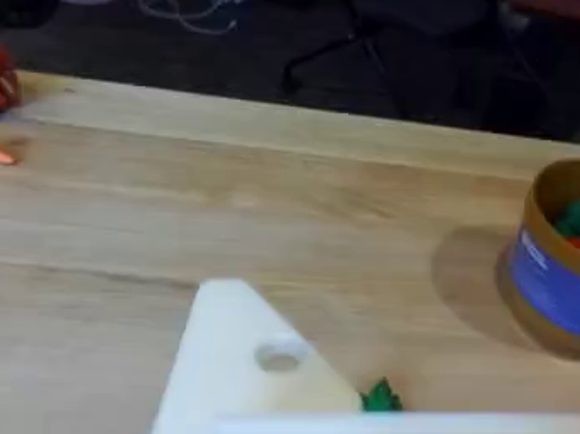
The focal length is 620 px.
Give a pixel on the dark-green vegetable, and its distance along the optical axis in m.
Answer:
(379, 392), 0.384 m

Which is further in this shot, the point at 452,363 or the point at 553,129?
the point at 553,129

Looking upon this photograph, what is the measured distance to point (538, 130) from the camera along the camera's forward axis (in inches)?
67.34

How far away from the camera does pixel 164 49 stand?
2.68 m

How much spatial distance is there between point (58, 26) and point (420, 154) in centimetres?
249.5

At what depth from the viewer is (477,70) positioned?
277.4 centimetres

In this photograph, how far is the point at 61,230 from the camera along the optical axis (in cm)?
50.5

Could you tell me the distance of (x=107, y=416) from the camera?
1.269 feet

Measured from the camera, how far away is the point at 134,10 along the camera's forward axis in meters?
2.93

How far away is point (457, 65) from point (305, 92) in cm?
81.0

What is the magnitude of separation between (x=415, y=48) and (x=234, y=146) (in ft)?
8.10

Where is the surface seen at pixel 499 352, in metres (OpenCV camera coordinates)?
(0.156, 0.101, 0.449)

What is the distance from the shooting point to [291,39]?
9.427ft

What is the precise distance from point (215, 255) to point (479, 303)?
0.21 metres

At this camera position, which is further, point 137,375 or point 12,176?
point 12,176

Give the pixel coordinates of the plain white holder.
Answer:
[246, 365]

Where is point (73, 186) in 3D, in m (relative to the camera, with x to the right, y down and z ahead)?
(-0.181, -0.026, 0.544)

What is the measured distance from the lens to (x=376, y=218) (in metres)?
0.55

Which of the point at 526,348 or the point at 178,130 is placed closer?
the point at 526,348
